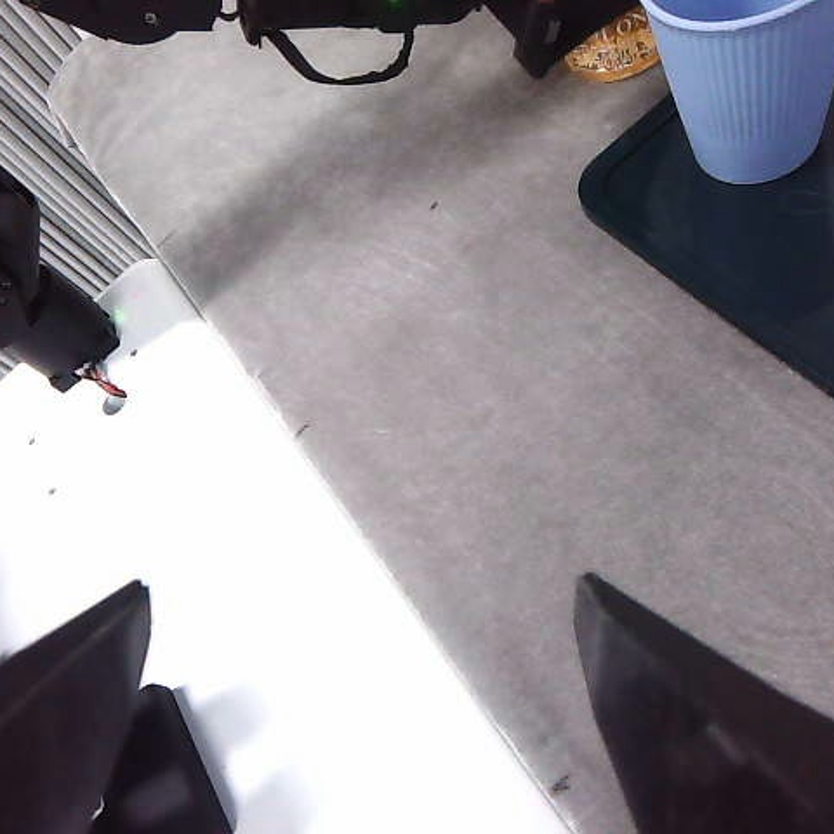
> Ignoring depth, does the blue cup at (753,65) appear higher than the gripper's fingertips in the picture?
Yes.
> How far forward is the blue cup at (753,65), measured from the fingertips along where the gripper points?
23 cm ahead.
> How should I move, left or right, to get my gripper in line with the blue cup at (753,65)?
Right, as far as I can tell.
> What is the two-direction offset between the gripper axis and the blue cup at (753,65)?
It's 15 cm to the right and 9 cm up.
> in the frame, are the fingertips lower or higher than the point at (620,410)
In the frame, the fingertips appear lower than the point at (620,410).
